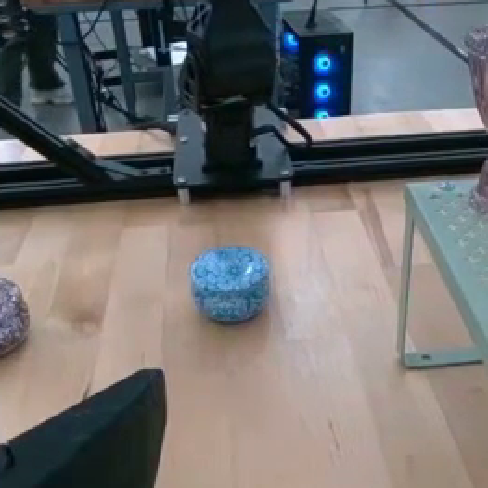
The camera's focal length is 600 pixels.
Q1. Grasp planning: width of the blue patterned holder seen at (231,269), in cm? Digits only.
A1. 6

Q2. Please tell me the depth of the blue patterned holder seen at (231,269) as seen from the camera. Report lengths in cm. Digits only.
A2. 46

